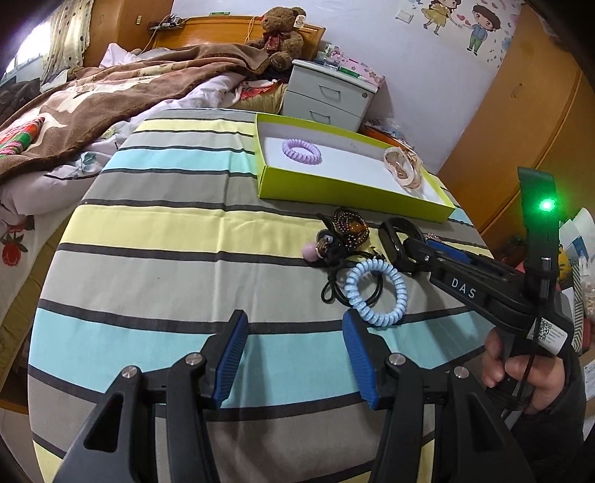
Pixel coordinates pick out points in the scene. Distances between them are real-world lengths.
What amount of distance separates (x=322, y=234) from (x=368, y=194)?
3.02 inches

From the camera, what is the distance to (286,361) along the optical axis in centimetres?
12.6

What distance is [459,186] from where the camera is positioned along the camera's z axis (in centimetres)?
91.9

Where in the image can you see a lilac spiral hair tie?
[302,152]

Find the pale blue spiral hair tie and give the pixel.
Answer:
(376, 292)

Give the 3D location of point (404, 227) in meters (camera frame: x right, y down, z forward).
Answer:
(0.122, -0.031, 0.233)

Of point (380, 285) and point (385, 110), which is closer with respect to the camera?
point (380, 285)

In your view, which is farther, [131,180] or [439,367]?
[131,180]

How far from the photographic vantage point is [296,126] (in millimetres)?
287

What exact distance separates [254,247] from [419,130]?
1506mm

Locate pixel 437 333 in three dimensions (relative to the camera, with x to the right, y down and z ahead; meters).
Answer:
(0.129, 0.070, 0.168)

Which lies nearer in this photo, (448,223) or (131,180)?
(131,180)

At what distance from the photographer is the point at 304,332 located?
0.461ft

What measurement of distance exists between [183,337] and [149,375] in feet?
0.17

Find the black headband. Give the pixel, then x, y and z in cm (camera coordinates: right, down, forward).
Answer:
(396, 242), at (9.6, -1.3, 20.0)

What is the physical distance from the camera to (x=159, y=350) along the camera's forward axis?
10.7 centimetres

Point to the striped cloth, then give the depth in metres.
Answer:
(167, 230), 0.155 metres

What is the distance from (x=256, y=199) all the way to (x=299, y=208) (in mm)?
41

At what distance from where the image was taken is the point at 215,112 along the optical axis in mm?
310

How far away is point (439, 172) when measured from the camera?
1238 millimetres

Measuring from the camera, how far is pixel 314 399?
0.376 ft

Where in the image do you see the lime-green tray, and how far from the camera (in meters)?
(350,191), 0.213 meters
